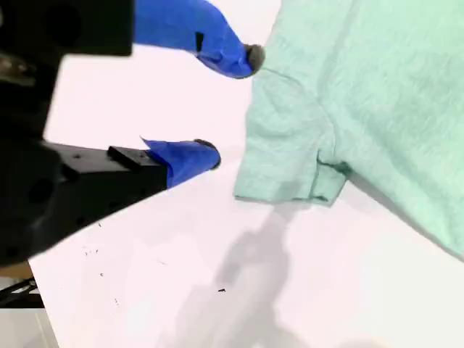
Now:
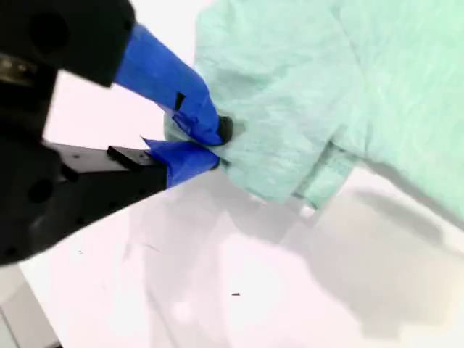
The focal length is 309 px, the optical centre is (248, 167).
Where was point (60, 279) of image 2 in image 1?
[78, 300]
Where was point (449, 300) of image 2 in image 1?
[346, 272]
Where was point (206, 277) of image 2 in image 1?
[199, 280]
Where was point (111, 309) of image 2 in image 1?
[119, 320]
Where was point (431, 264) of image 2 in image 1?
[336, 250]
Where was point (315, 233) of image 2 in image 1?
[273, 237]
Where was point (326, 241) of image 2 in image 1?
[280, 242]
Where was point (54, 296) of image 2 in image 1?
[69, 317]
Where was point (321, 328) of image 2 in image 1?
[274, 306]
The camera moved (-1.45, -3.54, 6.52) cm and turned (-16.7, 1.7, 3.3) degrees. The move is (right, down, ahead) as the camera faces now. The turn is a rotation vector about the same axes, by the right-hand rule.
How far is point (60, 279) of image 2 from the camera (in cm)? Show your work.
Same point in image 1: (78, 300)
Lens distortion: too large to triangulate
Estimated depth ≈ 21.7 cm
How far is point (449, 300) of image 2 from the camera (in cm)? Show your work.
Same point in image 1: (346, 272)
Lens distortion: too large to triangulate
Estimated depth ≈ 9.2 cm
